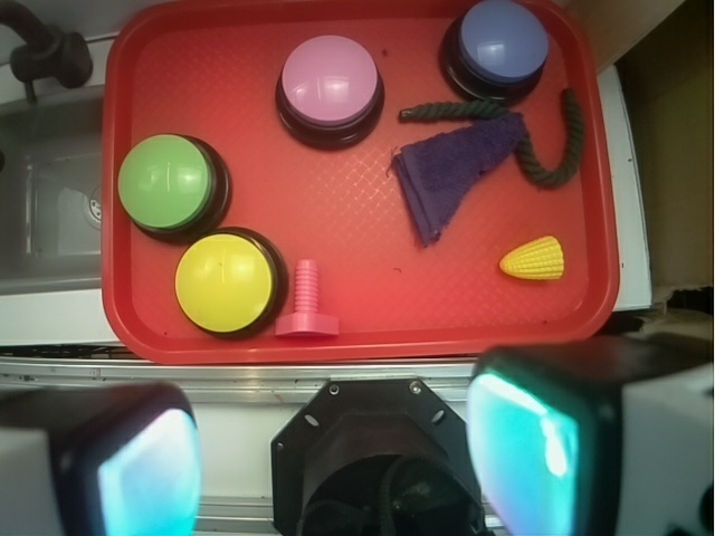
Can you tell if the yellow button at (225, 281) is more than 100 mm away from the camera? yes
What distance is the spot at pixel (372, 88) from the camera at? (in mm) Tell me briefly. In this image, the depth of the spot at pixel (372, 88) is roughly 265 mm.
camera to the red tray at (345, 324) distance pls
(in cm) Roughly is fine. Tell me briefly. The camera sees the red tray at (345, 324) at a depth of 29 cm.
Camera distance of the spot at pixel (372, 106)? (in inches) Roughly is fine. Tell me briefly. Along the camera's viewing axis, the spot at pixel (372, 106) is 11 in out.
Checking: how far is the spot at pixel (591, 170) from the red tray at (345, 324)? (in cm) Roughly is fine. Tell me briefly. The distance from the spot at pixel (591, 170) to the red tray at (345, 324) is 24 cm.
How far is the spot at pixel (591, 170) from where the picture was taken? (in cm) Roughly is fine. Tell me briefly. The depth of the spot at pixel (591, 170) is 29 cm.
